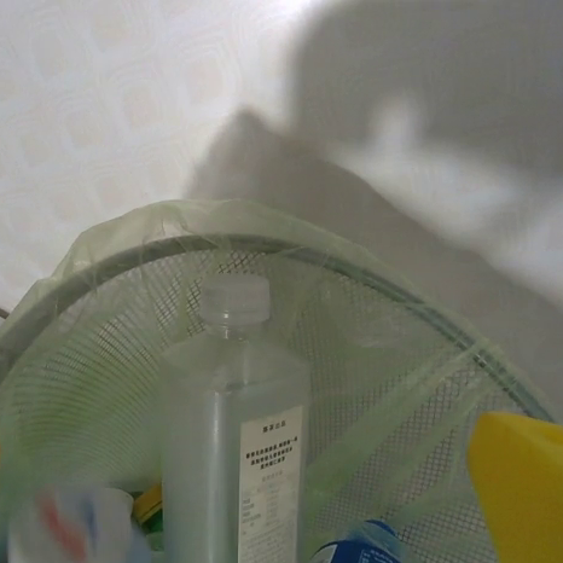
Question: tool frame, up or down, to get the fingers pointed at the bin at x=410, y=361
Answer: Down

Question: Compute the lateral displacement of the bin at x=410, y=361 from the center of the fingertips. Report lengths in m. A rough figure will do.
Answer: Right by 0.09 meters

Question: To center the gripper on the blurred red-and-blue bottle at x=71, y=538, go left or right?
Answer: Left

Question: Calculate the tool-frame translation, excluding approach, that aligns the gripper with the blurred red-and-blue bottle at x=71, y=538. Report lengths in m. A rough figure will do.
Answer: Left by 0.07 meters / down by 0.12 meters

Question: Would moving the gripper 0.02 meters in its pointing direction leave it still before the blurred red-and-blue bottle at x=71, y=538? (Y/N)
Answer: Y

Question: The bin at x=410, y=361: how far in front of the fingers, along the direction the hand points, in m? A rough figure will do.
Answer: 0.13 meters

